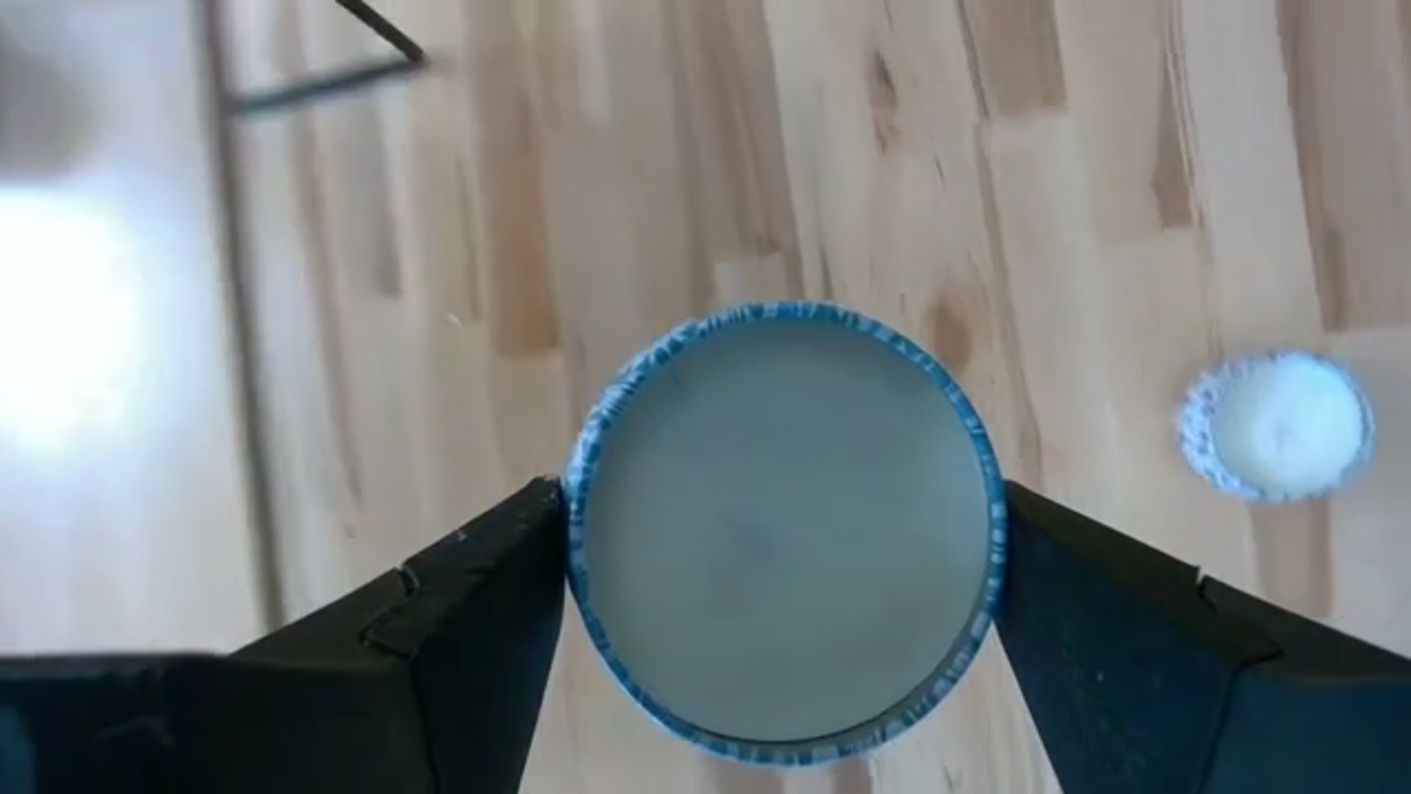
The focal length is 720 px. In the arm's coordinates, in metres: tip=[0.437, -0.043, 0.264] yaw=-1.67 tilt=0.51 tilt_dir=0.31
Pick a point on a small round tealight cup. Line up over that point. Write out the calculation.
Small round tealight cup: pixel (777, 526)
Going straight down, the gripper lands at: (775, 528)
Offset right in the image ≈ 0.001 m
Offset up in the image ≈ 0.001 m
Image right, in the arm's axes = (cos(yaw), sin(yaw)) = (cos(-1.67), sin(-1.67)) = (-0.099, -0.995)
Image up, in the arm's axes = (-sin(yaw), cos(yaw)) = (0.995, -0.099)
Move = offset right * image right + offset up * image up = 0.001 * (-0.099, -0.995) + 0.001 * (0.995, -0.099) = (0.001, -0.001) m
Target = tip + move = (0.437, -0.043) + (0.001, -0.001) = (0.438, -0.044) m
Distance to move = sqrt(0.001^2 + (-0.001)^2) = 0.001 m
Lined up before the move (within 0.02 m)? 0.001 < 0.02, so yes
